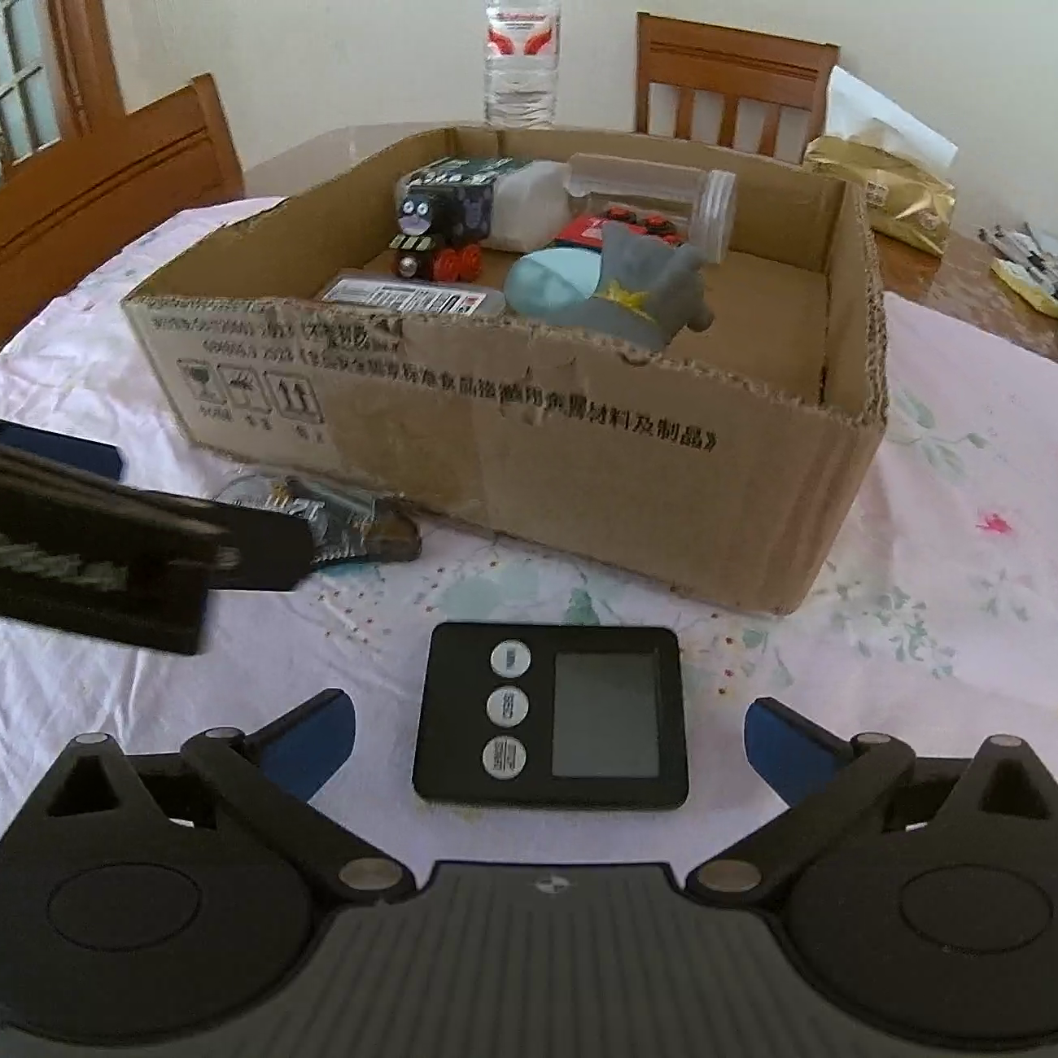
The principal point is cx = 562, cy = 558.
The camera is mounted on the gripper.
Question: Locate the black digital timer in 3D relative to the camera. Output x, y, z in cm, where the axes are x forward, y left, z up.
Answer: (15.1, 0.0, -4.0)

